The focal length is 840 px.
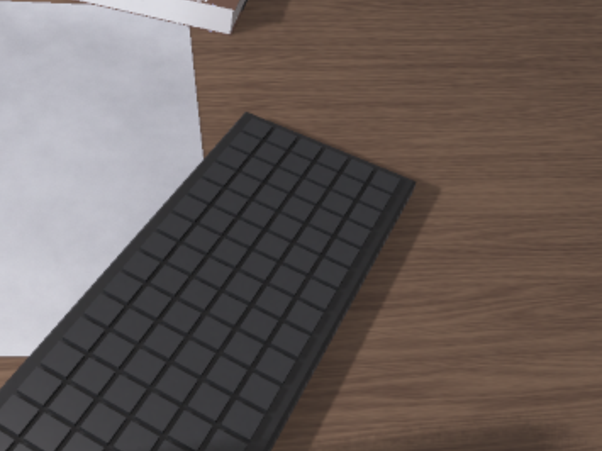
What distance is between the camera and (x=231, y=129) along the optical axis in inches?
22.83

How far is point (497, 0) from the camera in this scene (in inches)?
31.48

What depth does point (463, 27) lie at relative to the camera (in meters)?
0.755

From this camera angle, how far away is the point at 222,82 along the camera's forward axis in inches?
25.22

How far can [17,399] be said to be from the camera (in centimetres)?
40.3

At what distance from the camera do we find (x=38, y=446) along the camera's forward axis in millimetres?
389
